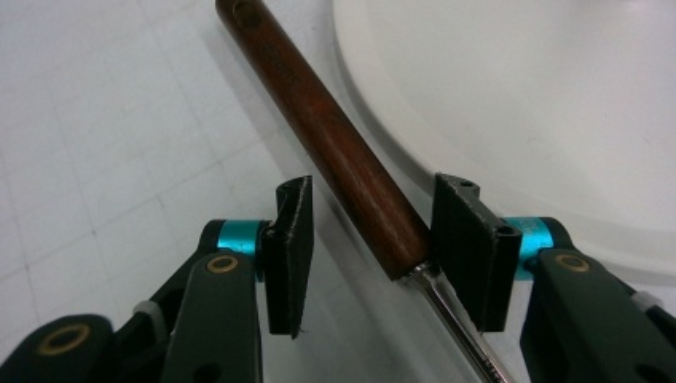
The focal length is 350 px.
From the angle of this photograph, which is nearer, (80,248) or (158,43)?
(80,248)

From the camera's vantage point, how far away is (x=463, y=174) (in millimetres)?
102

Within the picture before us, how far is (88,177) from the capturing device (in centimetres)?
12.6

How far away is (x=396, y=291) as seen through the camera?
0.10 metres

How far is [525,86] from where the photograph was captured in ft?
0.36

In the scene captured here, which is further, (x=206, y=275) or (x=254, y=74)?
(x=254, y=74)

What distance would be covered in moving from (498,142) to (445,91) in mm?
23

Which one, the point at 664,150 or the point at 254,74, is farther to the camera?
the point at 254,74

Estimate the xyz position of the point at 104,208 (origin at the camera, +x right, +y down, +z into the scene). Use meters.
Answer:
(-0.082, 0.006, 0.121)

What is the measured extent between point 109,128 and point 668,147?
0.19 metres

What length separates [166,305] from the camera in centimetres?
6.7

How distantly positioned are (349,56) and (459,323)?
0.295 ft

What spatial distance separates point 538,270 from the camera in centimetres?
6.6

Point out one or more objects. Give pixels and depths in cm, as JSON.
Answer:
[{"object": "handle", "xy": [335, 136], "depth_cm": 10.3}]

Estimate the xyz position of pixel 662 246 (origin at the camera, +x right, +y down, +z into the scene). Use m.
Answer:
(0.085, 0.014, 0.090)

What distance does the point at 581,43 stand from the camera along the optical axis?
0.11 metres

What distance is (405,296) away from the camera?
0.336 ft

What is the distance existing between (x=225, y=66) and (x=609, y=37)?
137 mm
